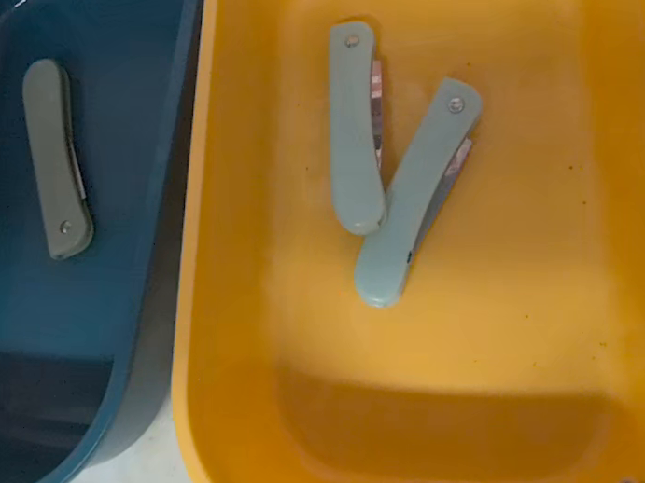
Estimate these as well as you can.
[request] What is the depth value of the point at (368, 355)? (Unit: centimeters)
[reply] about 26 cm
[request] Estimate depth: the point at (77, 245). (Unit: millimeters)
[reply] about 294 mm
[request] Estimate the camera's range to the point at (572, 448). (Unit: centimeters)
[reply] about 24 cm
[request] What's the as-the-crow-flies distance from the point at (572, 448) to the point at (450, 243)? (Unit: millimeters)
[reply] about 85 mm
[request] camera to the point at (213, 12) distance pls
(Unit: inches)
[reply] about 10 in
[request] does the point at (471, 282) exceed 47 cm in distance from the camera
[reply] no
